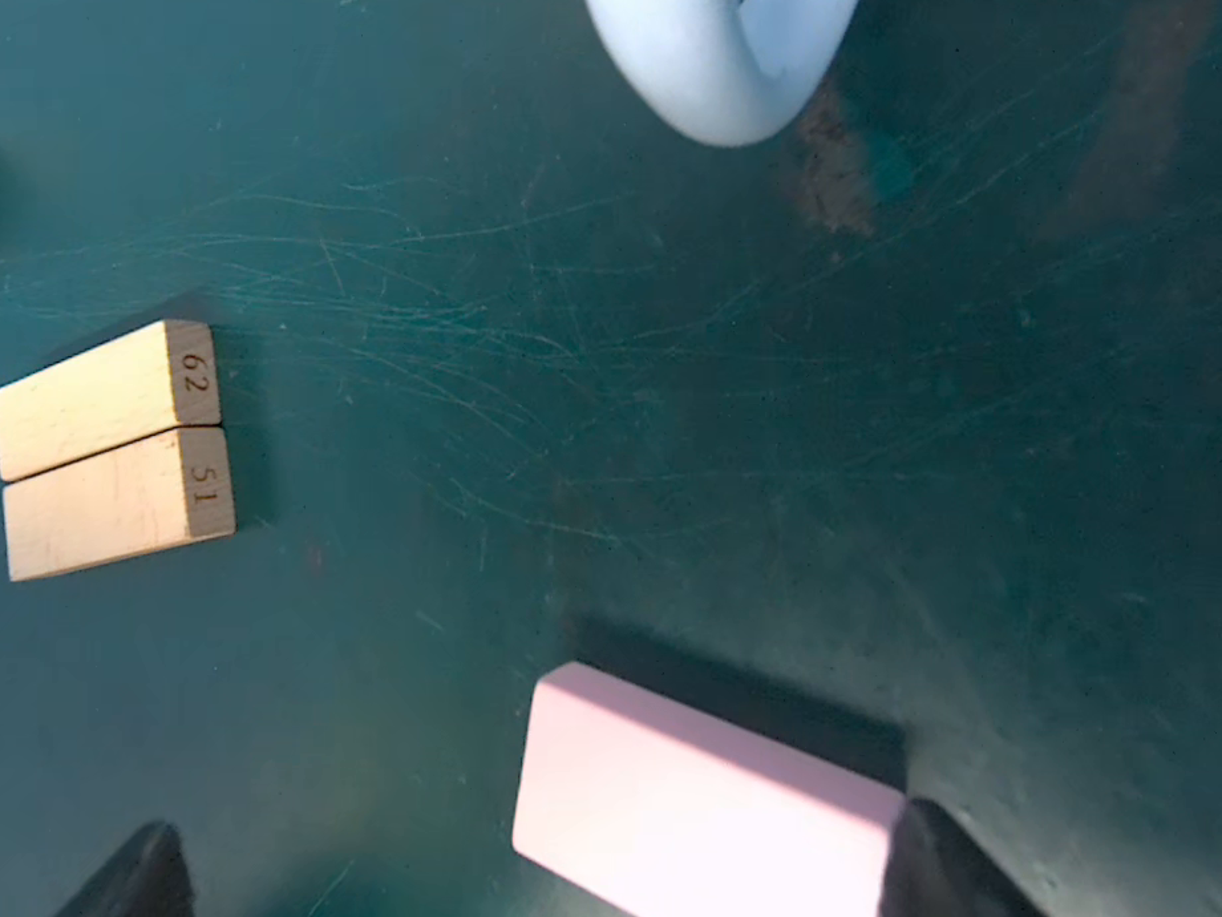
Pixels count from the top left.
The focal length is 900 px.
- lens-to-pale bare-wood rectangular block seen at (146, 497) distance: 21.7 centimeters
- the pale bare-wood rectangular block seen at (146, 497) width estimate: 2.5 centimeters
